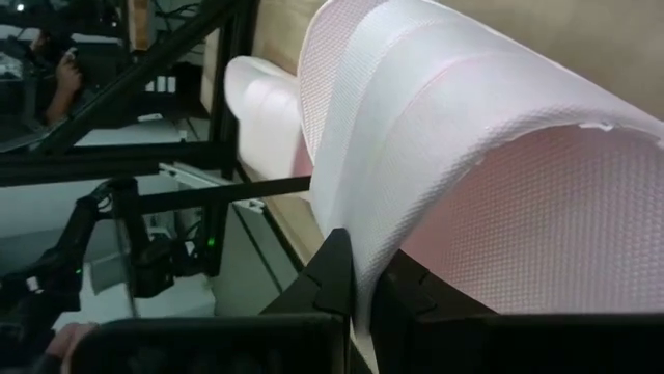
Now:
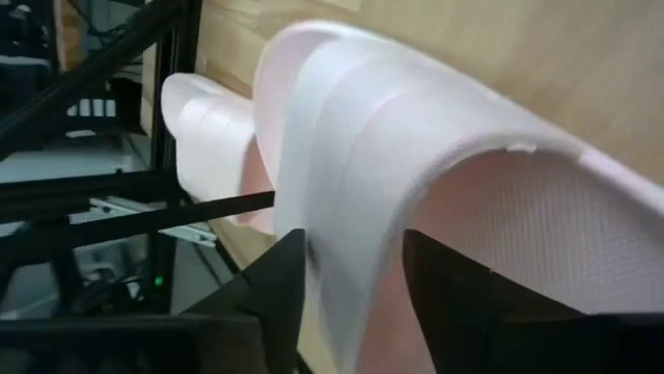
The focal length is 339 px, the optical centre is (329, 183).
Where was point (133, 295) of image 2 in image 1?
[189, 252]
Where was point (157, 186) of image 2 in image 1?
[214, 156]
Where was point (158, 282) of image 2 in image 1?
[210, 243]
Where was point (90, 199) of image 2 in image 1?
[159, 164]
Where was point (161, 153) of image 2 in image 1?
[218, 127]
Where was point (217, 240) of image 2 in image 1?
[264, 207]
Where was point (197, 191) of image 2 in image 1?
[255, 164]
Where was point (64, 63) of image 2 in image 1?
[135, 42]
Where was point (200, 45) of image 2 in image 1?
[258, 28]
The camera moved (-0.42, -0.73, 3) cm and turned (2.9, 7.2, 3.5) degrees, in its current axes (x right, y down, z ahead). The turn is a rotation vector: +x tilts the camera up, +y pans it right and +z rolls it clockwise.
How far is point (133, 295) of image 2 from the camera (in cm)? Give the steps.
Same point in image 1: (189, 252)
Lens distortion: small
Corrected for the turn = (189, 252) rotated by (-2.9, -7.2, -3.5) degrees = (139, 286)
Disparity in y = 286 - 295 = -9 px, too small to triangulate
Estimated depth ≈ 54.8 cm
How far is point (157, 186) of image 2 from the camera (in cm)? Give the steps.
Same point in image 1: (214, 156)
Lens distortion: small
Corrected for the turn = (214, 156) rotated by (-2.9, -7.2, -3.5) degrees = (163, 181)
Disparity in x = 163 - 157 = 6 px, too small to triangulate
Estimated depth ≈ 44.2 cm
